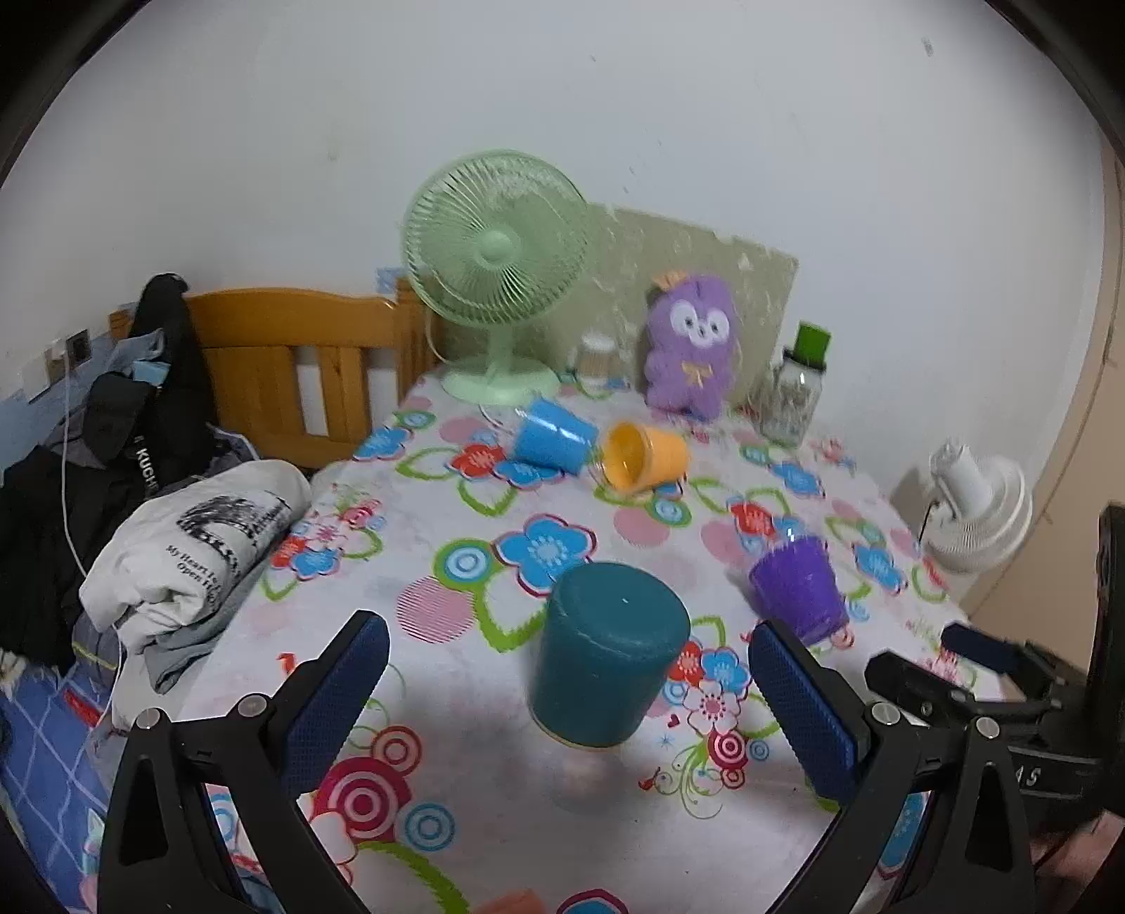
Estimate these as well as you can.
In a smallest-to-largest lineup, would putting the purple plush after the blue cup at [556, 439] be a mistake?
no
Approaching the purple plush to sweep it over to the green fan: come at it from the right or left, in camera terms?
right
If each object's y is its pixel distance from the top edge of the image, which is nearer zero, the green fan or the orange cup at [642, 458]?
the green fan
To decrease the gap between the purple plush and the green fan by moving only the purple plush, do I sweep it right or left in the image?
left
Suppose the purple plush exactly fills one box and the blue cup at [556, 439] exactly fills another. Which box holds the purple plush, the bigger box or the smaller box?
the bigger box
